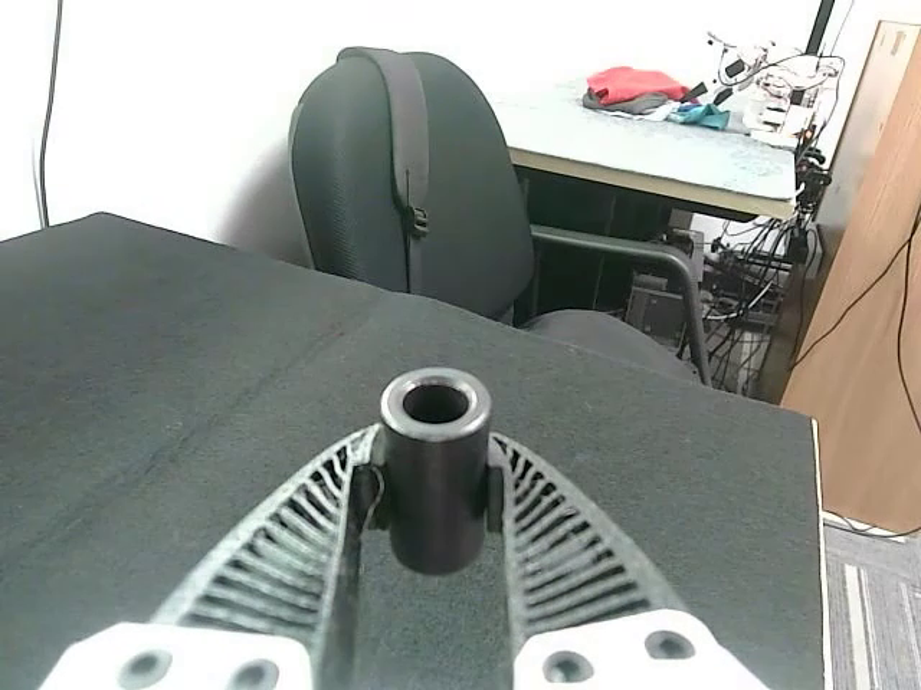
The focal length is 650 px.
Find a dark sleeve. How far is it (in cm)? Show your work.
Location: (432, 539)
Opposite edges: (431, 575), (436, 367)
Size in pixels = √((436 - 431)² + (575 - 367)²) = 208 px
True size ≈ 4.2 cm
Distance from the camera = focal length × true size / size in pixels = 650 × 4.2 / 208 = 13.1 cm
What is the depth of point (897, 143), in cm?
121.1
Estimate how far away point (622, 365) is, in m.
0.444
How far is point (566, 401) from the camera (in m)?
0.400
